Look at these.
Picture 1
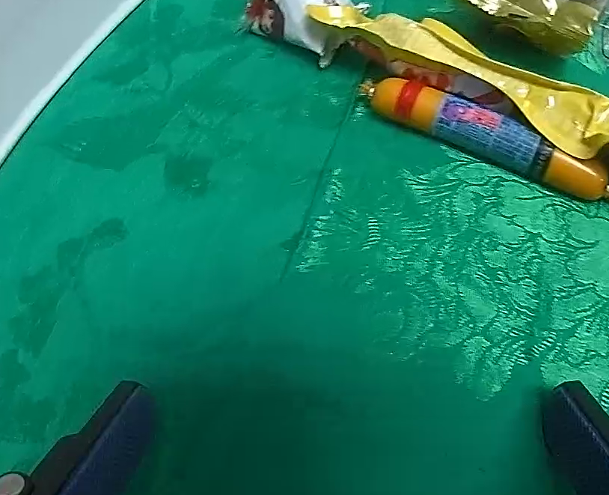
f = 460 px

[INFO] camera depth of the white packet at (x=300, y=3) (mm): 189
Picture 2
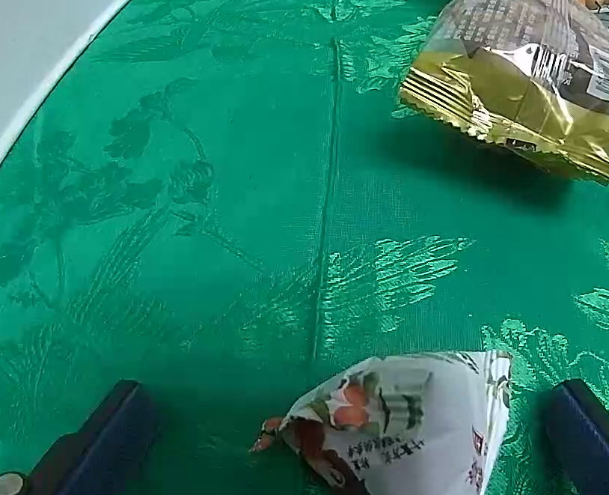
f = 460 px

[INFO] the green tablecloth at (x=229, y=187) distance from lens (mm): 165
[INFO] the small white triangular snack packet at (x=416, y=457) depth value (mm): 89
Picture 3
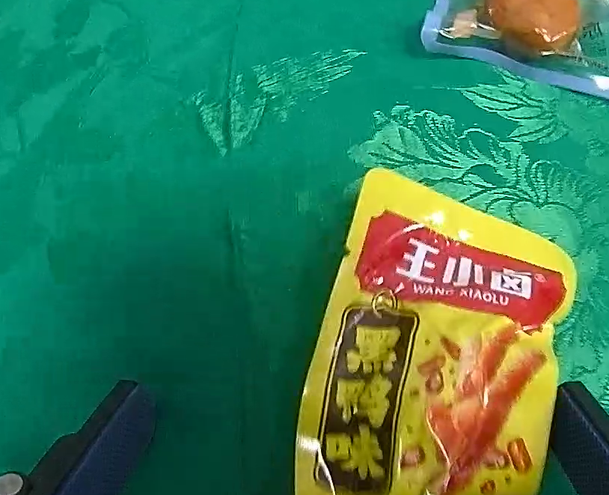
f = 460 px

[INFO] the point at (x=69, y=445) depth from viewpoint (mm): 80
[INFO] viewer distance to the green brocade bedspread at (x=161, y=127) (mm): 152
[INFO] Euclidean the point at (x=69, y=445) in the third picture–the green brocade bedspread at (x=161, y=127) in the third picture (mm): 109
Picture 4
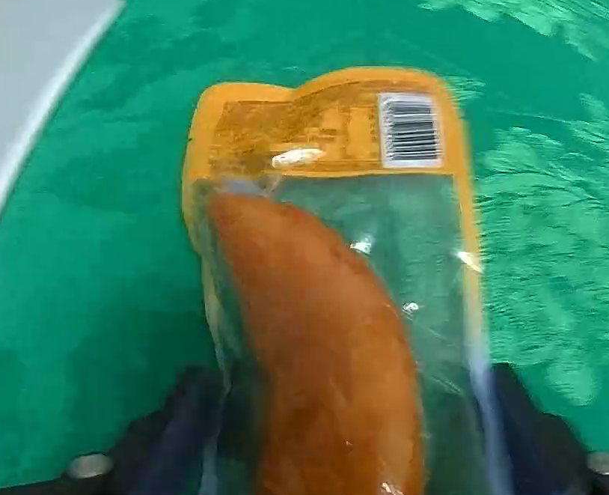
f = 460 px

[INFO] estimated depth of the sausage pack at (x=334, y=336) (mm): 87
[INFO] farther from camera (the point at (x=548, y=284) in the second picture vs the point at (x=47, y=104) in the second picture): point at (x=47, y=104) in the second picture
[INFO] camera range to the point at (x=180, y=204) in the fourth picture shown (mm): 157
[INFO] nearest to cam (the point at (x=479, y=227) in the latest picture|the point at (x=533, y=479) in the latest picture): point at (x=533, y=479) in the latest picture
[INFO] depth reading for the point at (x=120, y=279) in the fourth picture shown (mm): 144
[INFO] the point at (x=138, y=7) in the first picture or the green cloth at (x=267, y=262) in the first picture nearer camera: green cloth at (x=267, y=262) in the first picture
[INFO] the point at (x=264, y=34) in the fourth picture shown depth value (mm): 208
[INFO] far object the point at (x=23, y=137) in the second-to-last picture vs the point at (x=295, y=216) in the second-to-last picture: point at (x=23, y=137) in the second-to-last picture
